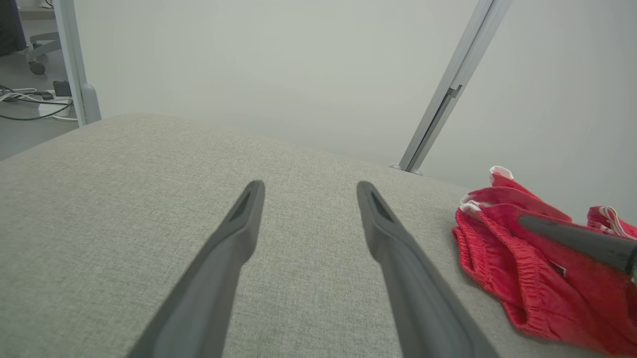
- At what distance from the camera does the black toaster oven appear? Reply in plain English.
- This photo doesn't show any black toaster oven.
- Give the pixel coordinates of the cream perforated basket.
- This image doesn't seem to have a cream perforated basket in it.
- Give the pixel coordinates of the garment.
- 527,268
